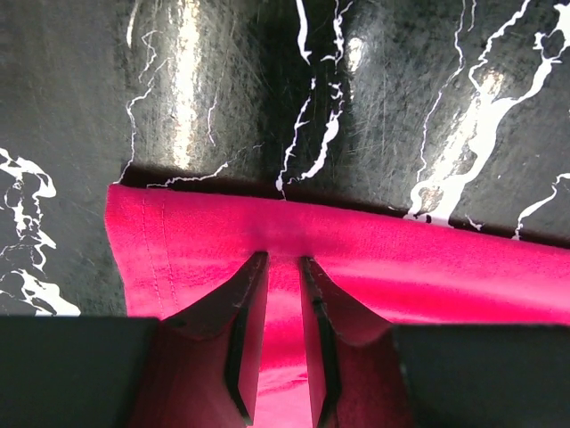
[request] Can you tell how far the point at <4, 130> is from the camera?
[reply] 0.116 metres
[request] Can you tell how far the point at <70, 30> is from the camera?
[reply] 0.097 metres
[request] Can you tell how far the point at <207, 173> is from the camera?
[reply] 0.126 metres
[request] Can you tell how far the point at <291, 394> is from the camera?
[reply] 0.201 metres
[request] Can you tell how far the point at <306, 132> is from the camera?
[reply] 0.116 metres
